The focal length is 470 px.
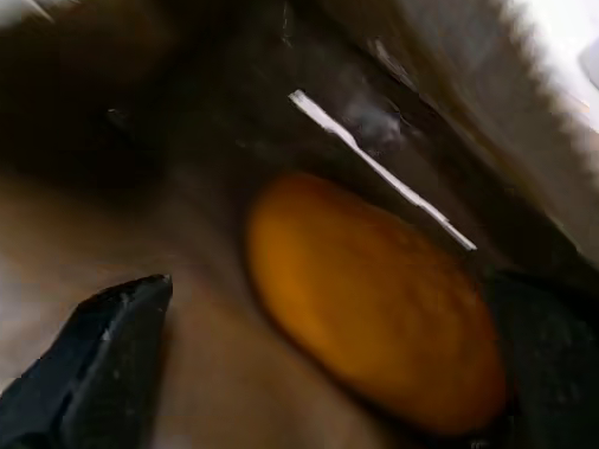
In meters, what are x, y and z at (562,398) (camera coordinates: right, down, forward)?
(0.041, 0.027, 0.074)

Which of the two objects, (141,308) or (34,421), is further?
(141,308)

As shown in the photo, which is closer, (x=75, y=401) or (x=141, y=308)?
(x=75, y=401)

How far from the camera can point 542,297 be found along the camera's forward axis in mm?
79

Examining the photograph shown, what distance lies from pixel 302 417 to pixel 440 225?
3.05 inches

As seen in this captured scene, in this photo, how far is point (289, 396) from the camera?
110mm

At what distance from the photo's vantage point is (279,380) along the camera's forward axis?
0.363 ft

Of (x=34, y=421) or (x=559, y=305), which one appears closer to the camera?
(x=34, y=421)

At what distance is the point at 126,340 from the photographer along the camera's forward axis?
0.07 meters

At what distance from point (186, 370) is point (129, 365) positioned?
2.5 cm

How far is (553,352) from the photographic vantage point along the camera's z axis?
3.00 inches

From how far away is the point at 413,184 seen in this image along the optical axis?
16.0 centimetres

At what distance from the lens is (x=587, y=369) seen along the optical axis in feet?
0.22

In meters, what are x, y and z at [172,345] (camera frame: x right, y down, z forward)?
(-0.027, 0.026, 0.097)

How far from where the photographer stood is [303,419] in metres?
0.11

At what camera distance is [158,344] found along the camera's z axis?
0.09 meters

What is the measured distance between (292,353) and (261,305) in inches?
0.59

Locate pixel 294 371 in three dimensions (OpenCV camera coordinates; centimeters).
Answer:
(-0.1, 3.7, 11.5)
